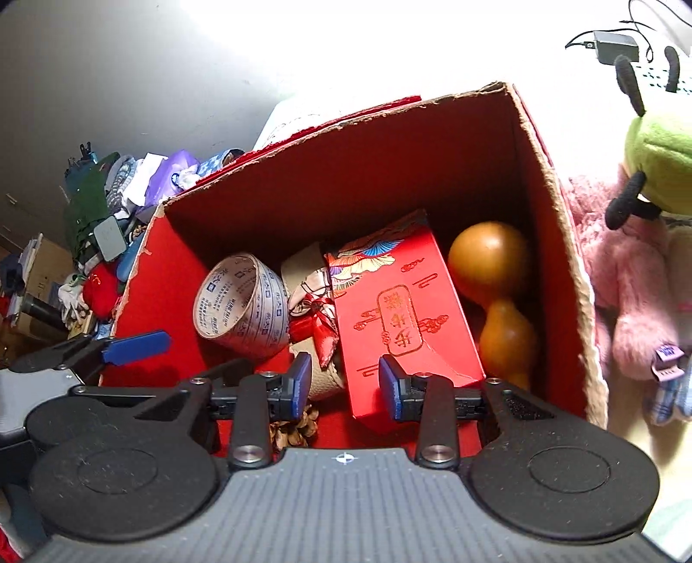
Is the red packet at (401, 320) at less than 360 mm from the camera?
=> Yes.
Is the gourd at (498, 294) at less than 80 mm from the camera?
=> No.
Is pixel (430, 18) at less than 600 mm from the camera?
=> Yes.
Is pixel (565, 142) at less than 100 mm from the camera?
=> No.
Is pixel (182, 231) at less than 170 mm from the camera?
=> No.
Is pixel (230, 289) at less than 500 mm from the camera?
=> Yes.
